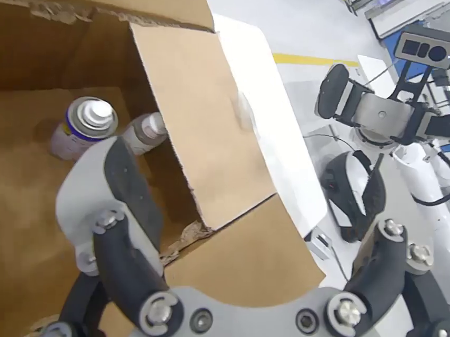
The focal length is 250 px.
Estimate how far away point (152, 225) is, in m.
0.10
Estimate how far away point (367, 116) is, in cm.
28.7
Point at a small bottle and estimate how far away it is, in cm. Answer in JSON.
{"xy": [147, 131], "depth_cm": 28.0}
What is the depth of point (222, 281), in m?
0.22
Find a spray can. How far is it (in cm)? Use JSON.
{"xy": [91, 120], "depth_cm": 23.4}
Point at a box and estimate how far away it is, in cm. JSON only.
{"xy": [44, 0], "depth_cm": 18.9}
